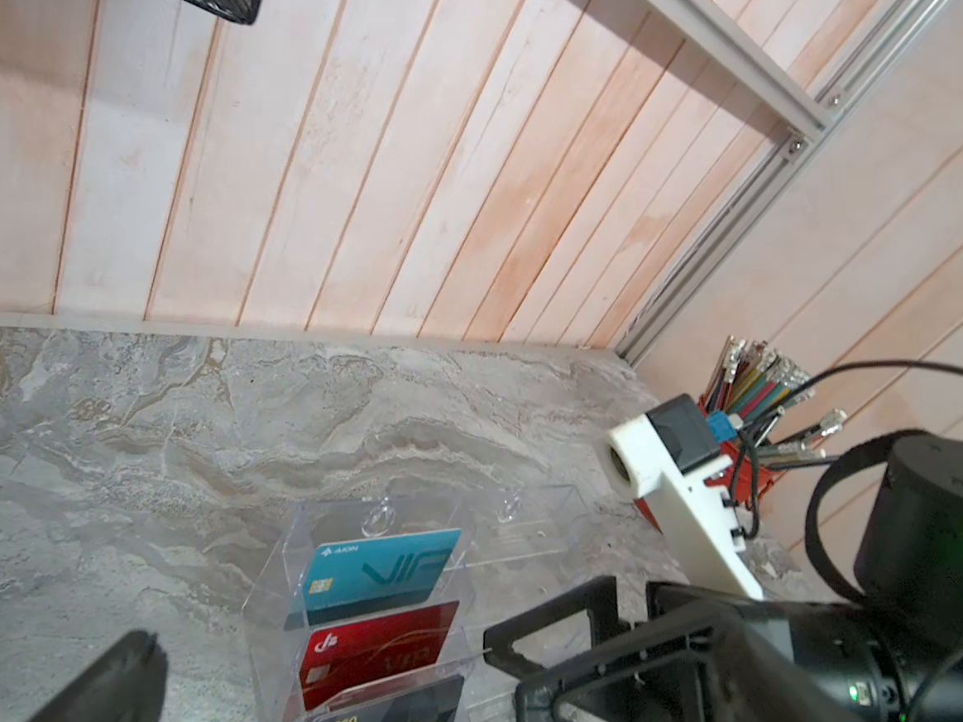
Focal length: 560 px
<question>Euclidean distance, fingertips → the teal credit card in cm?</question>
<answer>20.0</answer>
